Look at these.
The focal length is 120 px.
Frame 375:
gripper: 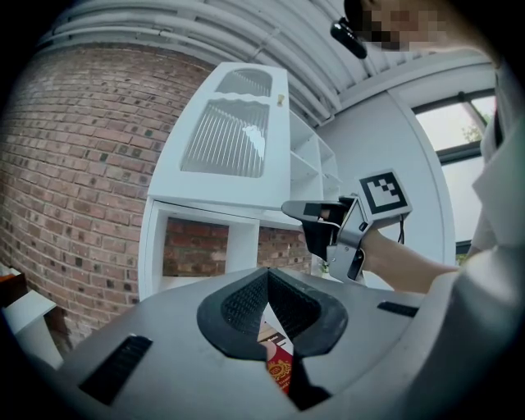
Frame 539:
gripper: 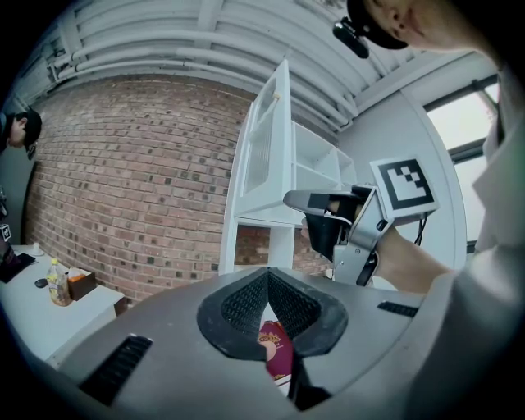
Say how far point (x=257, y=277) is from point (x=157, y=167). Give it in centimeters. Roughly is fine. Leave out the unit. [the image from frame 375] 30
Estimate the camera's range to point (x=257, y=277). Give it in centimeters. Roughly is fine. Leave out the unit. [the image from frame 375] 9
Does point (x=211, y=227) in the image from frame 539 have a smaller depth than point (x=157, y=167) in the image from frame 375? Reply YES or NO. NO.
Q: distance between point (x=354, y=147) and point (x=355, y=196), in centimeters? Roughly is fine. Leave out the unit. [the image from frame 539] 167
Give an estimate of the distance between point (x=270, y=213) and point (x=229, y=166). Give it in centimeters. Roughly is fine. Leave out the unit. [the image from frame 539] 49
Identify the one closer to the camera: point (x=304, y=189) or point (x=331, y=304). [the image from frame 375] point (x=331, y=304)
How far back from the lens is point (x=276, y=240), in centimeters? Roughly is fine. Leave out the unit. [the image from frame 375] 79
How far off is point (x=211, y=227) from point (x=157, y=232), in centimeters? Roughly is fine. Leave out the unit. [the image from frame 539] 32
